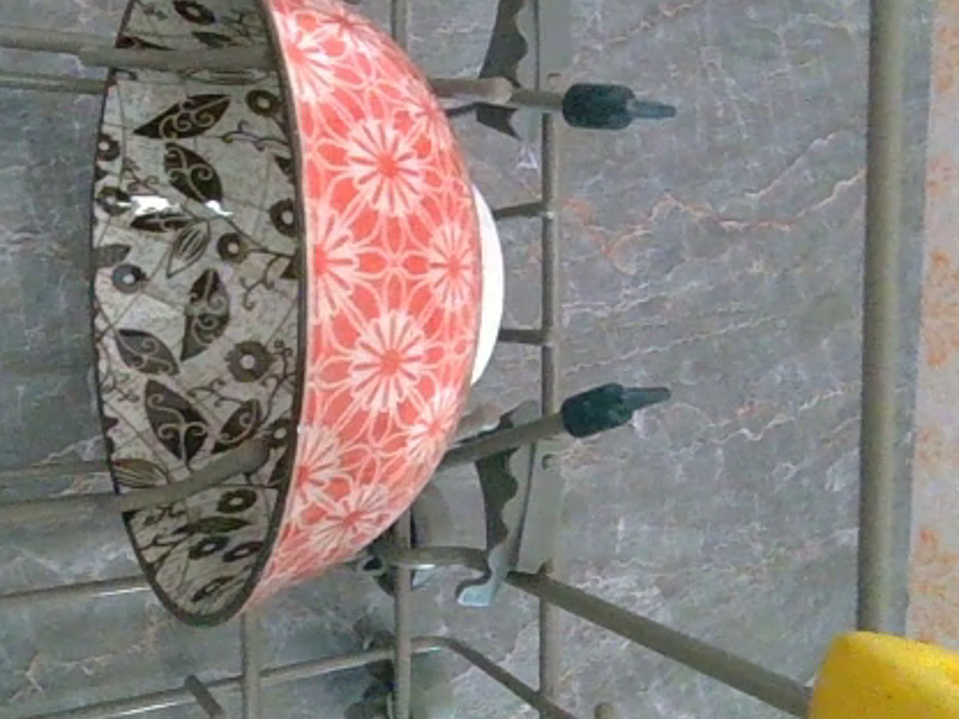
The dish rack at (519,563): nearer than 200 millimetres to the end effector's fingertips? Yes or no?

yes

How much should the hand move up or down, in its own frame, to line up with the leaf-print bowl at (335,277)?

up 30 millimetres

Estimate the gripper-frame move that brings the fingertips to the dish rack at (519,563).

right 36 millimetres; down 64 millimetres; forward 94 millimetres

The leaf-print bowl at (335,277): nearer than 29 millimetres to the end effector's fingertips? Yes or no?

no

